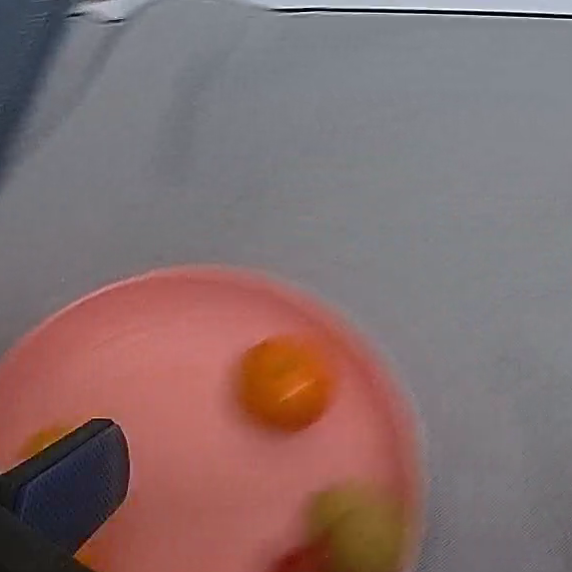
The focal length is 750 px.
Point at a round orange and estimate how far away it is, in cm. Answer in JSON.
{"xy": [286, 375], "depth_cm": 29.3}
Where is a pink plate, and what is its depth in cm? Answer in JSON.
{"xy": [147, 353], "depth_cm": 32.2}
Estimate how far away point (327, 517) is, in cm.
26.0
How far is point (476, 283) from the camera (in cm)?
34.9
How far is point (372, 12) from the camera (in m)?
0.47
